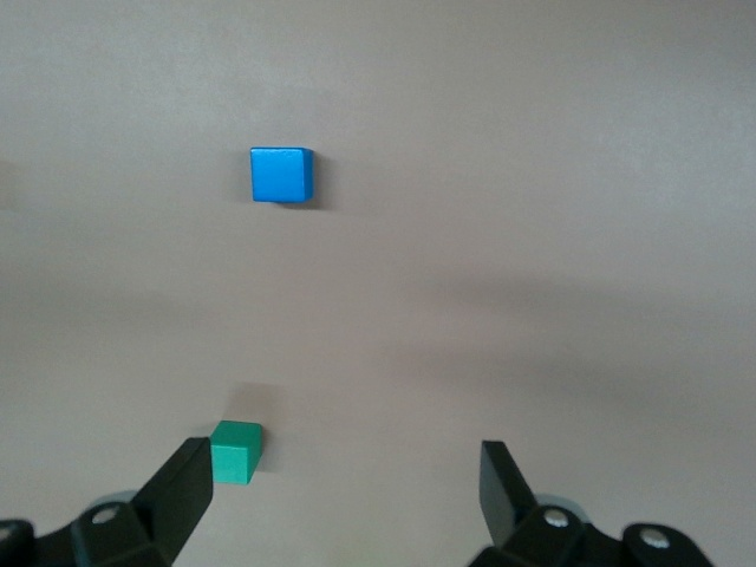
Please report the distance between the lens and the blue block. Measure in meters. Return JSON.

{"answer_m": 0.431}

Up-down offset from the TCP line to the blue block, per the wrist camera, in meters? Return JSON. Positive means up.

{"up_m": 0.131}

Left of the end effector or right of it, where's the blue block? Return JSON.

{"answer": "left"}

